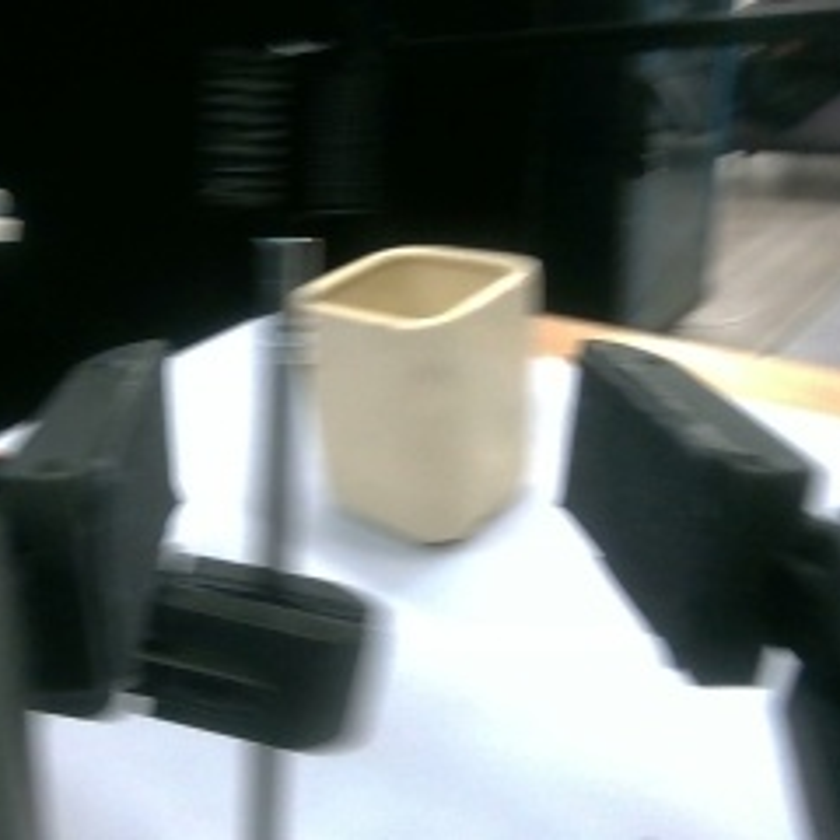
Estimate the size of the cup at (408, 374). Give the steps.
Actual size ≈ 12.8 cm
Endpoints: (396, 532), (419, 246)
Size in the image = √((419 - 396)² + (532 - 246)²) = 287 px
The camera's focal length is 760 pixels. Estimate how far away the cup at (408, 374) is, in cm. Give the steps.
Depth = focal length · actual size / size in the image = 760 · 12.8 / 287 = 33.9 cm
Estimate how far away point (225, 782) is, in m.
0.244
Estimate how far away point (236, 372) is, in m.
0.514
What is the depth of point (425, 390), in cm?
29.7
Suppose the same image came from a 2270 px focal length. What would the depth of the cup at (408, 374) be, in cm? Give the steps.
Depth = focal length · actual size / size in the image = 2270 · 12.8 / 287 = 101.2 cm
